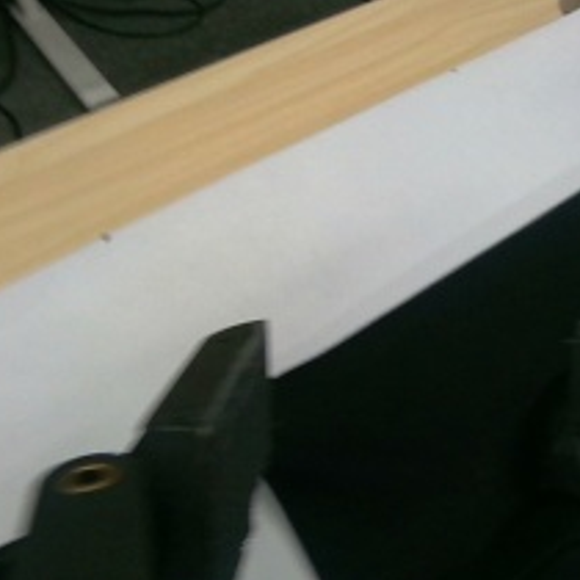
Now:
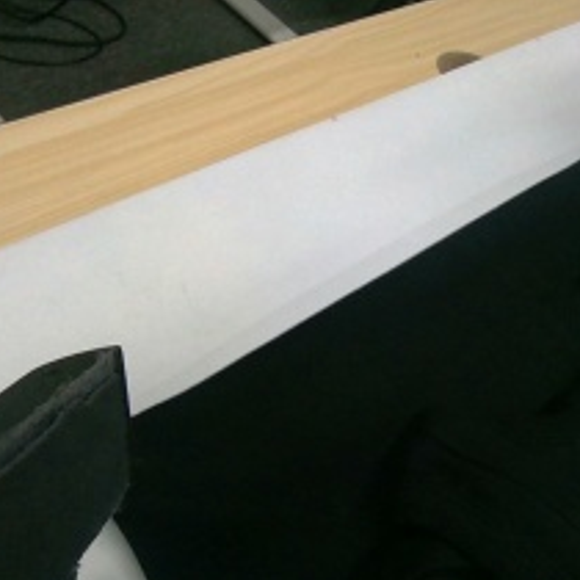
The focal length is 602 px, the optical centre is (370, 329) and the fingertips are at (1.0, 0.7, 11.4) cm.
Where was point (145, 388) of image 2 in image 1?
[283, 350]
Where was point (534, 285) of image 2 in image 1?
out of view
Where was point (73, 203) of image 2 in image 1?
[203, 170]
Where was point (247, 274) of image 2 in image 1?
[375, 236]
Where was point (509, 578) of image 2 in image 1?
out of view
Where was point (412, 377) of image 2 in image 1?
[549, 339]
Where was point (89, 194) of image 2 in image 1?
[218, 161]
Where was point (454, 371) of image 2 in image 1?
out of view
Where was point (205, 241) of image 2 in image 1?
[332, 204]
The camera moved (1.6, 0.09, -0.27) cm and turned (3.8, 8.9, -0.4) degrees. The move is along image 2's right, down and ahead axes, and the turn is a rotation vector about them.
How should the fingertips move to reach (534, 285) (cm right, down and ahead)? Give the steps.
In image 1: out of view, so can't triangulate
Estimated depth ≈ 29.2 cm
Right of the camera = (x − centre x) × depth / focal length = (534 − 370) × 29.2 / 602 = 8.0 cm
Down from the camera = (y − centre y) × depth / focal length = (285 − 329) × 29.2 / 602 = -2.1 cm
Offset = (right, down, depth) − fingertips = (8.0, -2.1, 29.2) − (1.0, 0.7, 11.4) = (7.0, -2.8, 17.8) cm
Between the fingers? no
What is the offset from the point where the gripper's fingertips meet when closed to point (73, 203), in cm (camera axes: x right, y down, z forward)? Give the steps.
In image 1: (203, 170)
Lens distortion: small, but the shift is too small to rely on once the turn is undone
Estimated depth ≈ 29.3 cm
Right of the camera ≈ -14.6 cm
Down from the camera ≈ -6.2 cm
Offset = (right, down, depth) − fingertips = (-14.6, -6.2, 29.3) − (1.0, 0.7, 11.4) = (-15.6, -6.9, 17.9) cm
Between the fingers? no
